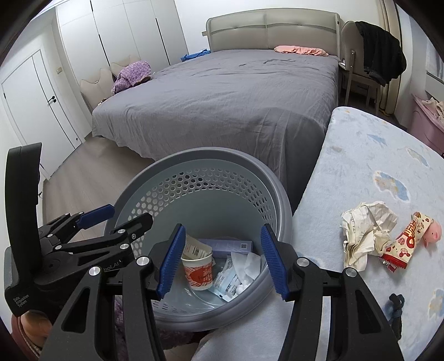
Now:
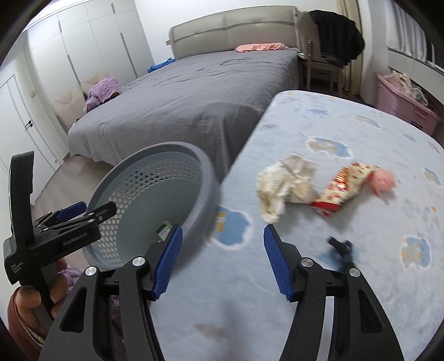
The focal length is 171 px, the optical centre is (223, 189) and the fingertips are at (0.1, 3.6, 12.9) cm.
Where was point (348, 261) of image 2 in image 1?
[398, 315]
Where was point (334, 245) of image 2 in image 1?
[392, 300]
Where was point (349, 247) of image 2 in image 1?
[401, 301]
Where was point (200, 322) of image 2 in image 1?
out of view
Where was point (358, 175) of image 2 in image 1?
[421, 228]
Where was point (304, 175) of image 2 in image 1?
[385, 228]
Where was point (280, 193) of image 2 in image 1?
[365, 247]
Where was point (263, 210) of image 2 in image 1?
[346, 264]
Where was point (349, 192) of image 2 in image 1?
[414, 249]
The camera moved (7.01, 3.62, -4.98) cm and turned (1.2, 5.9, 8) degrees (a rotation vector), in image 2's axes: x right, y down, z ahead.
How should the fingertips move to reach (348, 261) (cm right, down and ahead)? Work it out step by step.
Match in image 1: (398, 315)
Lens distortion: too large to triangulate
Depth by eye ≈ 12.8 cm
Right of the camera ≈ 12.7 cm
Down from the camera ≈ 7.3 cm
Offset = (right, down, depth) − fingertips = (12.7, 7.3, 12.8) − (0.1, 3.6, 12.9) = (12.6, 3.7, -0.1) cm
Is that point where the fingertips would close? no
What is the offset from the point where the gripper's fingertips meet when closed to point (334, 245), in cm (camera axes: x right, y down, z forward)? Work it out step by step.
Match in image 1: (392, 300)
Lens distortion: too large to triangulate
Depth by eye ≈ 14.2 cm
Right of the camera ≈ 11.5 cm
Down from the camera ≈ 5.8 cm
Offset = (right, down, depth) − fingertips = (11.5, 5.8, 14.2) − (0.1, 3.6, 12.9) = (11.4, 2.2, 1.3) cm
Is that point where the fingertips would close? no
